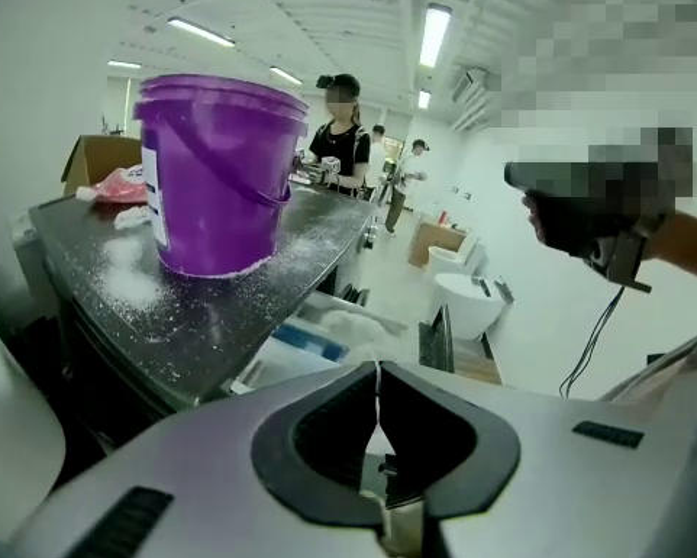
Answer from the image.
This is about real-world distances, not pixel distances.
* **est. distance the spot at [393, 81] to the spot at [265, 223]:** 4.575m
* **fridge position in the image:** no fridge in this image
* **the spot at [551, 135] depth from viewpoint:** 1.263m
